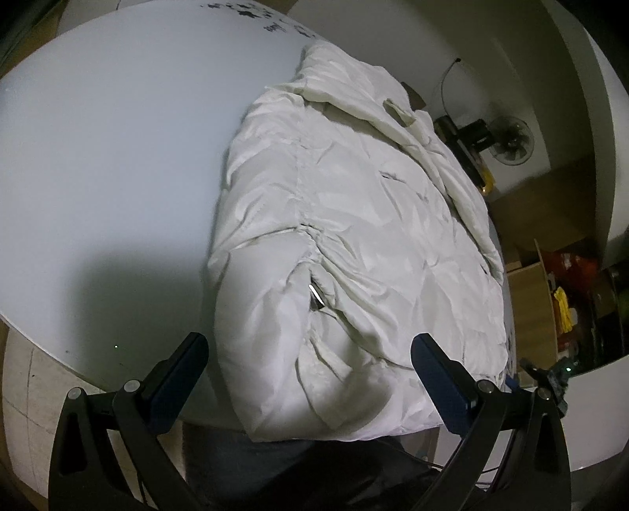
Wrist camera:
<question>What is the depth value of the spot at (328, 124), in millimetres?</question>
<answer>196mm</answer>
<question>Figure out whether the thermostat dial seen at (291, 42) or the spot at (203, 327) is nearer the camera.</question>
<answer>I don't see any thermostat dial in this image.</answer>
<question>what is distance of the spot at (407, 222) to the camera
Report lengths in millimetres.</question>
<answer>221mm</answer>
<question>Give a pixel on a white puffy jacket, and its distance along the optical axis in millimetres.</question>
<answer>(354, 219), 173mm</answer>
